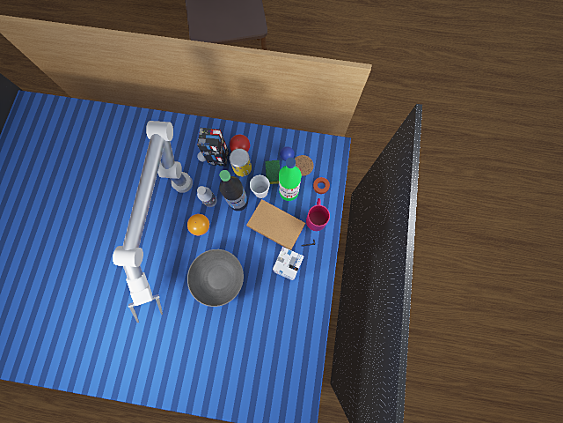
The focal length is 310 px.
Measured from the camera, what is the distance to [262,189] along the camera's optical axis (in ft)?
4.073

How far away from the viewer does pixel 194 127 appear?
1312 millimetres

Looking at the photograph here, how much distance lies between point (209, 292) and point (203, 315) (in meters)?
0.083

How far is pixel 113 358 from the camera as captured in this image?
1.100m

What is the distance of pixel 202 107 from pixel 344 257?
116.9cm

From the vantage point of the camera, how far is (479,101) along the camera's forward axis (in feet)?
7.109

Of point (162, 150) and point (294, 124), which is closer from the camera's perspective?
point (162, 150)

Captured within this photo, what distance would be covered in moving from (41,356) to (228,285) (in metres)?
0.691

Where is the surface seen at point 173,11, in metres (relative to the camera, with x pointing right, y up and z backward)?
(-0.811, 1.506, -2.363)

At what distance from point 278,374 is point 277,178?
70.5 cm

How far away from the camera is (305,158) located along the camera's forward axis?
1.272 m

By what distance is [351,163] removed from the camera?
2.063 metres

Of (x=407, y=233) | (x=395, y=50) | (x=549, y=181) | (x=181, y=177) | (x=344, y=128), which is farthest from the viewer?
(x=395, y=50)

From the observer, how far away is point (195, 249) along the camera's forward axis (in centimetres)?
119.0

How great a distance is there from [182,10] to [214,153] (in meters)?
1.846

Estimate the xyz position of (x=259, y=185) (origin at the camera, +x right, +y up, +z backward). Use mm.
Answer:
(-88, 102, -1236)

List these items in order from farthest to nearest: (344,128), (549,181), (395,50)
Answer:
(395,50)
(549,181)
(344,128)

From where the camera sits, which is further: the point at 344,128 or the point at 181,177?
the point at 344,128

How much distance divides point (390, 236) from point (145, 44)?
1.152m

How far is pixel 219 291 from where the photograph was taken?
3.764ft

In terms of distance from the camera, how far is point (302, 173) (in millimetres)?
1257

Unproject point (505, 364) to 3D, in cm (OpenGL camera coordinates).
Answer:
(126.2, -86.0, -177.0)

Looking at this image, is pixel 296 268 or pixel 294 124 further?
pixel 294 124
